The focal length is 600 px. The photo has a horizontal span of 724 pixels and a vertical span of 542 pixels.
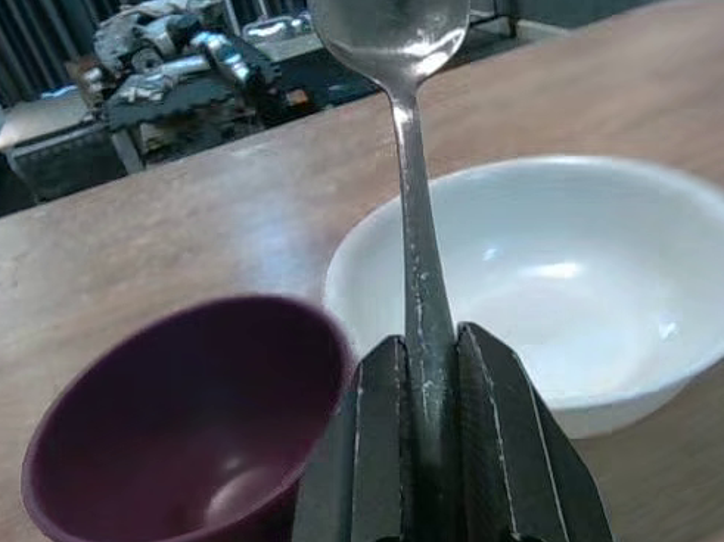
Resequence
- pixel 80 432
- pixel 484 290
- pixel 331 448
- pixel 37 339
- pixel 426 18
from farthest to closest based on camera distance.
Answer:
pixel 37 339, pixel 484 290, pixel 80 432, pixel 426 18, pixel 331 448

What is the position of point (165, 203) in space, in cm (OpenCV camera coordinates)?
(-15.0, -5.2, 46.4)

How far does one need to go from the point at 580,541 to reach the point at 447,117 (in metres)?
0.447

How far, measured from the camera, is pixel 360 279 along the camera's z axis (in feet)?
0.804

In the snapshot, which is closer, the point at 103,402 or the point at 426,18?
the point at 426,18

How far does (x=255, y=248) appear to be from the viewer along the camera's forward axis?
370 mm

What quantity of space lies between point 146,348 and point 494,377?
167 mm

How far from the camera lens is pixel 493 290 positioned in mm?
260

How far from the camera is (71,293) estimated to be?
14.82 inches

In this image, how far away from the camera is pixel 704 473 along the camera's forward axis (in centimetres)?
18.0

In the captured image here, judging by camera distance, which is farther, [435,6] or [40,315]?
[40,315]

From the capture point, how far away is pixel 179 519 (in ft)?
0.665

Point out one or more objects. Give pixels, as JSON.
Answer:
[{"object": "smaller bowl", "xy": [186, 436]}]

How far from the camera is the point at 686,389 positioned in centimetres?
20.6

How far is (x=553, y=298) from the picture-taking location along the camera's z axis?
249 mm

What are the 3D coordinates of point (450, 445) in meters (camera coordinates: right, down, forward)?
(0.013, 0.025, 0.084)

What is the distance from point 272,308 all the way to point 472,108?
0.337 metres

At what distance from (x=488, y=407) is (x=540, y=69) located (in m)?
0.511
